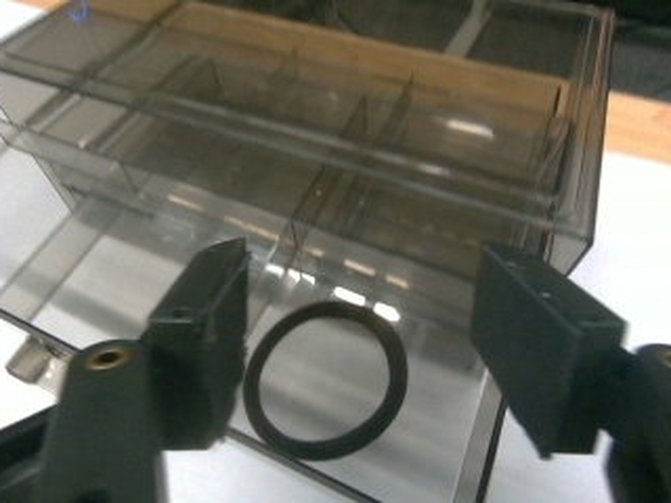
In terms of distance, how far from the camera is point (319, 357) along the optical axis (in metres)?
0.214

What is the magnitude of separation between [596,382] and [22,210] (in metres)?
0.308

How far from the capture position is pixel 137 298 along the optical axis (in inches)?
9.17

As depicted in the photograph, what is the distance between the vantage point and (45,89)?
0.188 metres

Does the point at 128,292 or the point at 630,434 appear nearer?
the point at 630,434

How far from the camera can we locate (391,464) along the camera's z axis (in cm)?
18.7

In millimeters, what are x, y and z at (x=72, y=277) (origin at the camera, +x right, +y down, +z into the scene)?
(-143, 14, 241)

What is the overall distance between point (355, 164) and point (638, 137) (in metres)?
0.293

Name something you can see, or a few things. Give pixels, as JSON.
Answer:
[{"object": "black rubber ring", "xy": [328, 378]}]

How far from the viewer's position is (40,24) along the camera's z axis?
0.191 m

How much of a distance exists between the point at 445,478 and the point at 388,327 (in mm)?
86

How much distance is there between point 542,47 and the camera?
20.3 centimetres

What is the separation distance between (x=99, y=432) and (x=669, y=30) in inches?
79.48

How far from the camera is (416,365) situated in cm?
21.2

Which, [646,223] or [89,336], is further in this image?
[646,223]

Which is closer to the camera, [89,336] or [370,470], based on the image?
[370,470]

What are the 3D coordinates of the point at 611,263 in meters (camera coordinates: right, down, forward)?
(0.145, 0.006, 0.246)

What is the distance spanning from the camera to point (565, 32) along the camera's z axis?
0.197 meters
